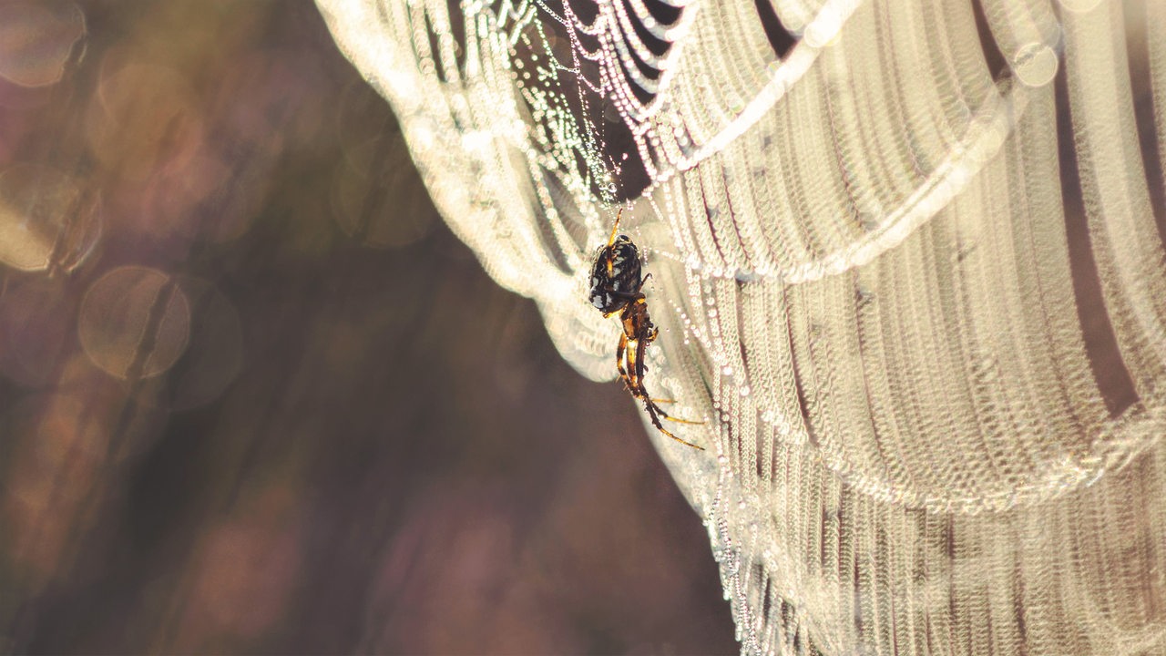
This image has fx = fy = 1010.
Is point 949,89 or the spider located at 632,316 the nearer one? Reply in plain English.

It's point 949,89.

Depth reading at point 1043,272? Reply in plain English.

58 millimetres from the camera.

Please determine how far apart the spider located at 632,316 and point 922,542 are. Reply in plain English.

Straight line: 29 millimetres.

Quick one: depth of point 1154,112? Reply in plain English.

The camera is 53 millimetres from point 1154,112.

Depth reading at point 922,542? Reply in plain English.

71 millimetres from the camera.

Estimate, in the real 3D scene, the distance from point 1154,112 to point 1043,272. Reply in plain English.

~10 millimetres

